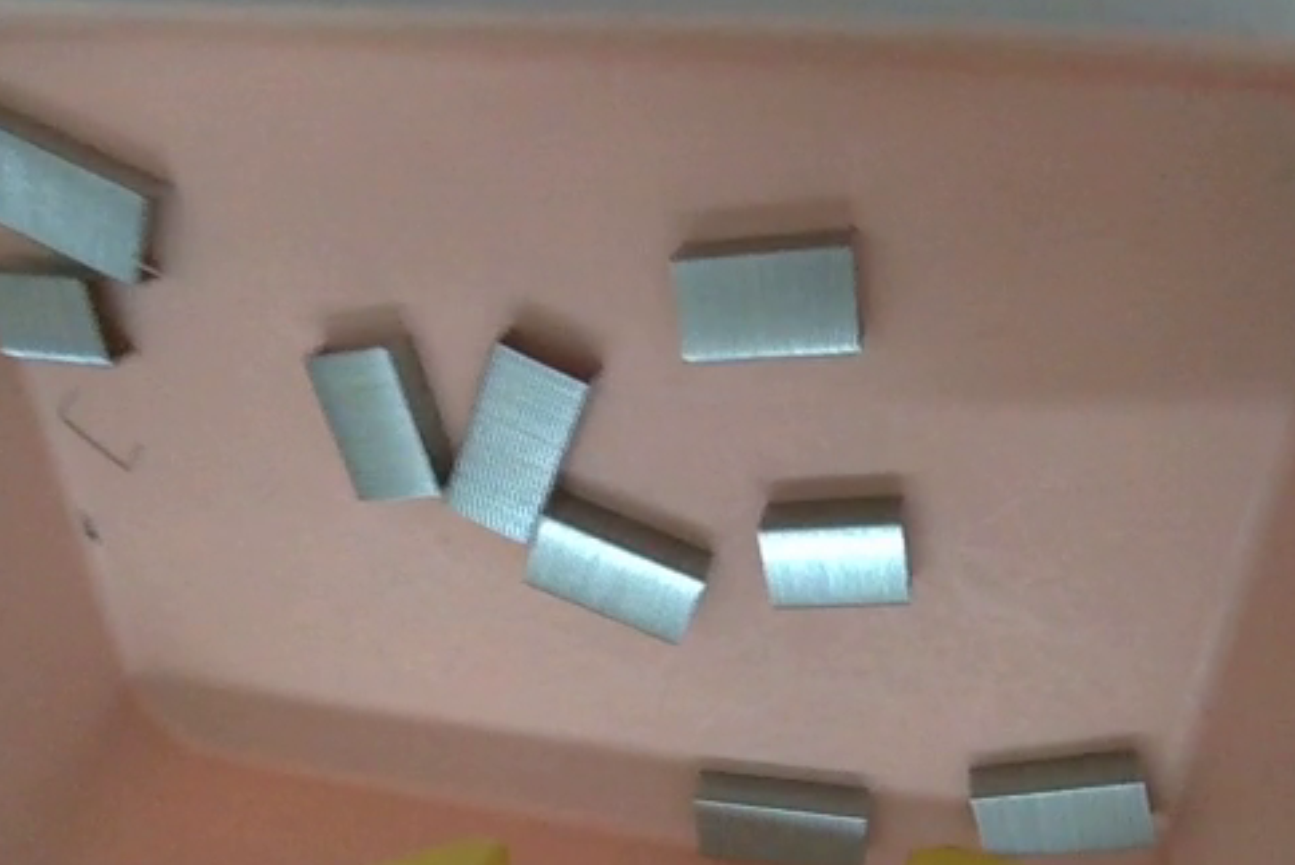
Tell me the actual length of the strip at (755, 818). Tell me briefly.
Best guess, 2.5 centimeters.
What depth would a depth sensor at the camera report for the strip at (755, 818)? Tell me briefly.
Looks like 15.5 centimeters.
